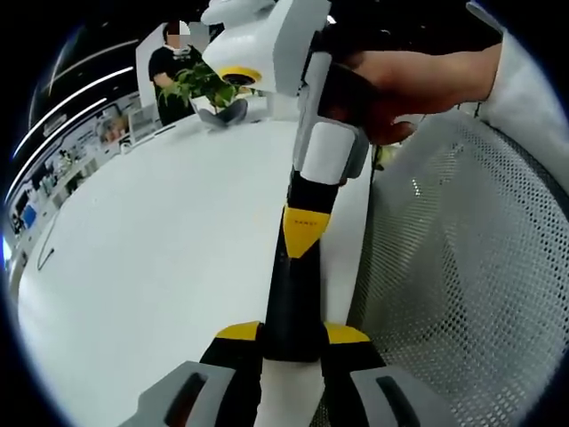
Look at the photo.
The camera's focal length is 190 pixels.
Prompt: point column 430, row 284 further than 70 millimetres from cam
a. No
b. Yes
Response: b

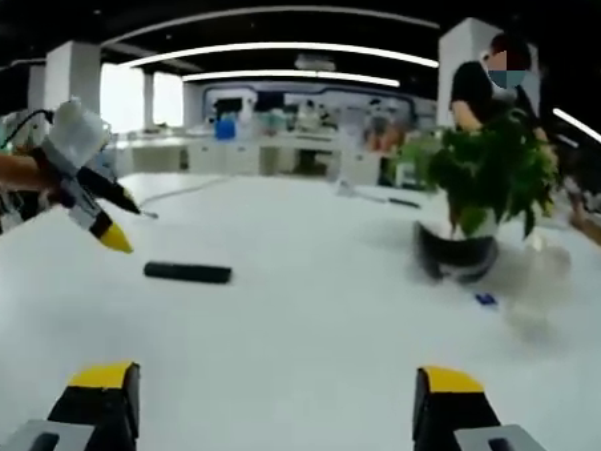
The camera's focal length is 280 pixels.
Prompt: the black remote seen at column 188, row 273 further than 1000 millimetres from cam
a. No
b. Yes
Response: a

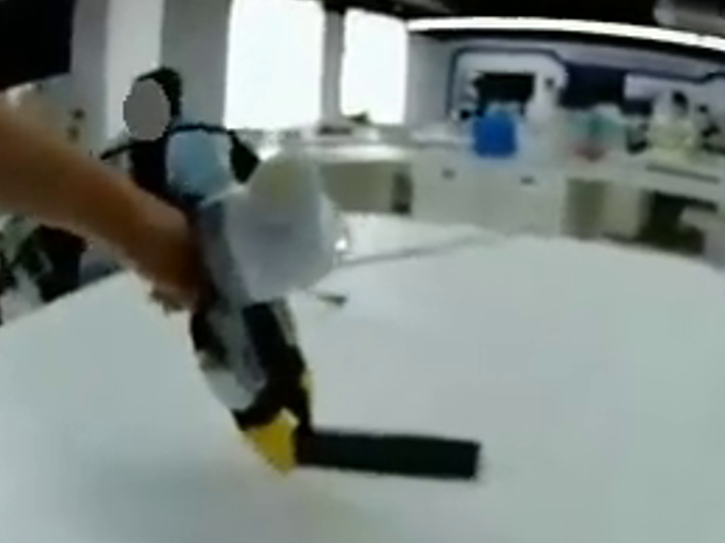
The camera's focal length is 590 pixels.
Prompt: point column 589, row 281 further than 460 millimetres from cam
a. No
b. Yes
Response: b

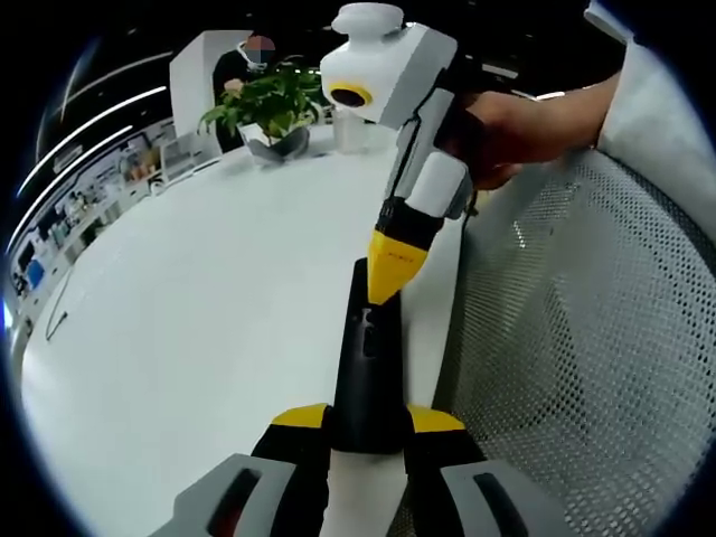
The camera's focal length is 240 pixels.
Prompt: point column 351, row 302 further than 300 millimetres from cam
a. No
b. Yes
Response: a

